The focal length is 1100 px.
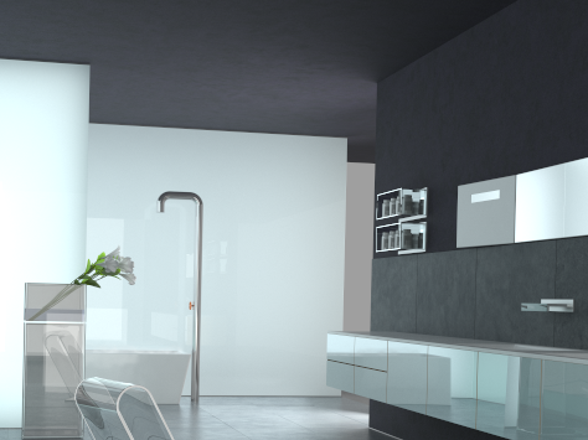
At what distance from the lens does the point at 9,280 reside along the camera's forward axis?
1116 cm

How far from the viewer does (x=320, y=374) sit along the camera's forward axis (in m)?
15.8

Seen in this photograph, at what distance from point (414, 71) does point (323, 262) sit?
17.5 ft

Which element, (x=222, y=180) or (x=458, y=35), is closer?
(x=458, y=35)

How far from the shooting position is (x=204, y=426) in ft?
38.2

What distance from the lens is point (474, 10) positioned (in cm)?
922

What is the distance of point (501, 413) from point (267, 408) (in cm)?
717

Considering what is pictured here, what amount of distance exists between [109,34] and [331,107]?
4159 mm

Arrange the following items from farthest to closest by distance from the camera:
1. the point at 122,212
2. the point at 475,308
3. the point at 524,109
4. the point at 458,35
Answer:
the point at 122,212, the point at 458,35, the point at 475,308, the point at 524,109

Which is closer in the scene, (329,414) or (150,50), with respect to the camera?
(150,50)

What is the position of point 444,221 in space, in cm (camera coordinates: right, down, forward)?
(138, 2, 1014)

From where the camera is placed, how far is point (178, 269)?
50.6ft

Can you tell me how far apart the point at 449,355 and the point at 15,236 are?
522 cm

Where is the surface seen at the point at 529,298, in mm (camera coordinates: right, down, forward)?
(1781, 595, 8362)

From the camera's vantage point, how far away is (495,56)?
925cm

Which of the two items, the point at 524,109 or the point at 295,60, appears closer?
the point at 524,109

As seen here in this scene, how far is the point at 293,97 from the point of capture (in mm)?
13171

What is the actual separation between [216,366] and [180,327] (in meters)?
0.75

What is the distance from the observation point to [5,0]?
30.1ft

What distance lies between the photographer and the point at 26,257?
1122 cm

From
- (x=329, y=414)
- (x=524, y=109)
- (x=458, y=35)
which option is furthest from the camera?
(x=329, y=414)

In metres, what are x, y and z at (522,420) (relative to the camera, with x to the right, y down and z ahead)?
(1.41, 1.24, 6.74)

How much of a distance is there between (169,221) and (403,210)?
18.6ft
